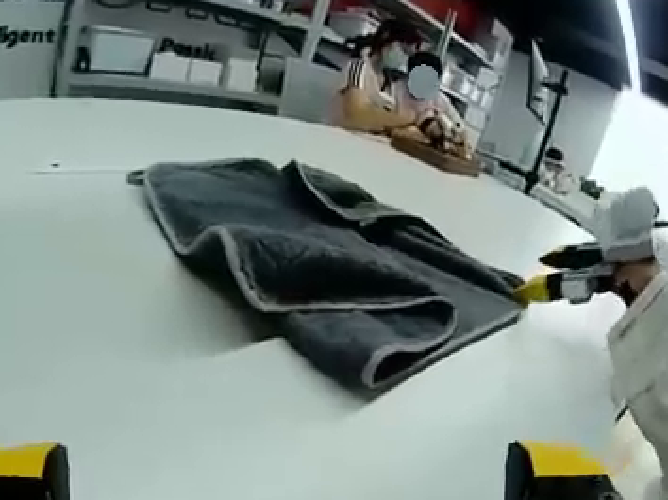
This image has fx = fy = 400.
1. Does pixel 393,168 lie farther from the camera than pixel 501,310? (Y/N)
Y
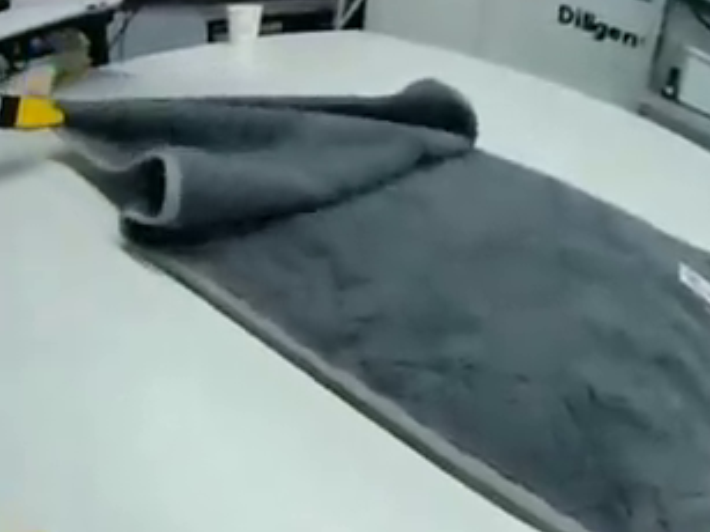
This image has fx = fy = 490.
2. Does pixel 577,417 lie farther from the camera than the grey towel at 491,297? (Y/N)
N
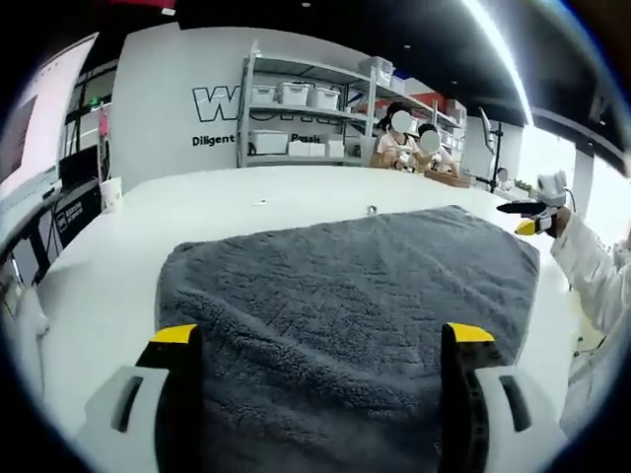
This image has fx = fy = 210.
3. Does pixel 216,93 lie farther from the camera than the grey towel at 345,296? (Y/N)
Y
